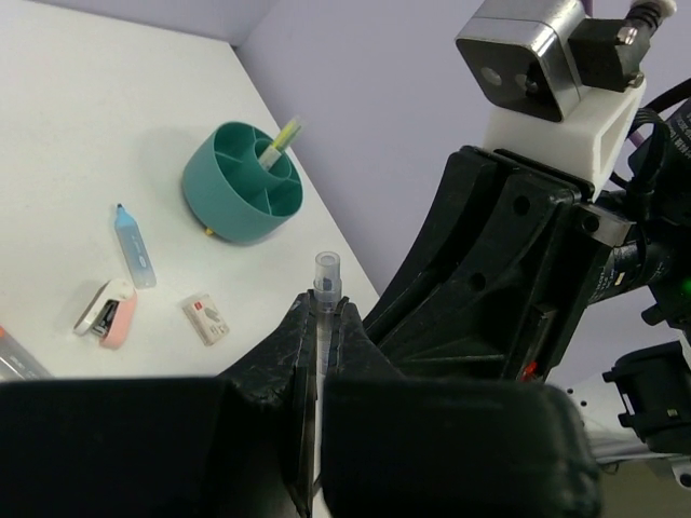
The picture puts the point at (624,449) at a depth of 64.3 centimetres.
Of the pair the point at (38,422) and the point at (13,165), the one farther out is the point at (13,165).
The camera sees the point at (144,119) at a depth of 57.4 centimetres.
